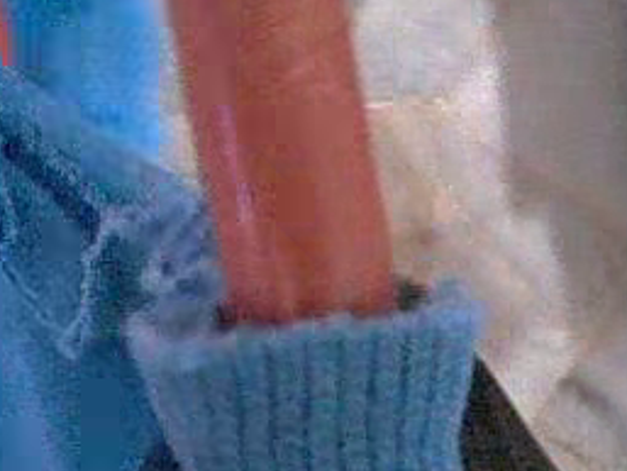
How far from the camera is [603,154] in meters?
0.917

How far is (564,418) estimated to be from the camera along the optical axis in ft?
2.725

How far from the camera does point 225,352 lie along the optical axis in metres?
0.054

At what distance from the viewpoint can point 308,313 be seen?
5.9 cm

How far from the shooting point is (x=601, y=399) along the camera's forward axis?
847 millimetres

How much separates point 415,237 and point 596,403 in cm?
20.8

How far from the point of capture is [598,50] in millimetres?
952

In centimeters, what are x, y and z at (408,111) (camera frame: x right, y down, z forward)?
(7.9, -10.4, 85.9)

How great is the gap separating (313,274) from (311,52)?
0.043ft

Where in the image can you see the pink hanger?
(252,35)

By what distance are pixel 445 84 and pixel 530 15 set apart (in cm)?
12.3

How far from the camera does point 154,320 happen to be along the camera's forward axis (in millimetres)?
60

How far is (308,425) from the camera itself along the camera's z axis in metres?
0.055

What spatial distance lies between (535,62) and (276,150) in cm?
90.0

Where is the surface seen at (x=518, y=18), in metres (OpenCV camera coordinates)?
(0.184, -0.196, 0.930)
